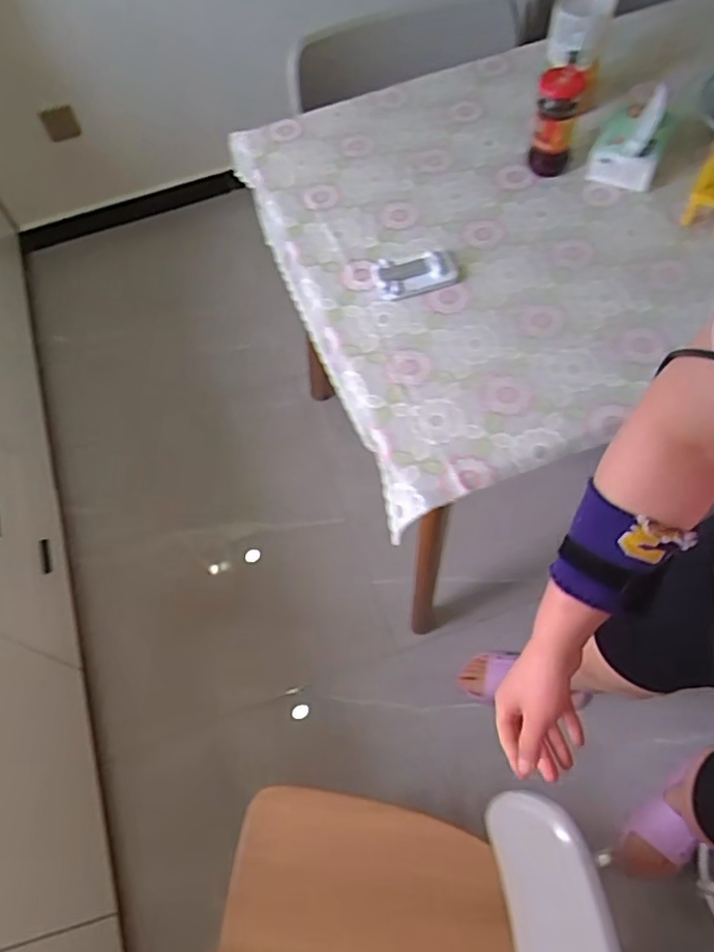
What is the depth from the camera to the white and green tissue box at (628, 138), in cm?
96.1
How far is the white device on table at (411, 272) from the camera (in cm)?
92.2
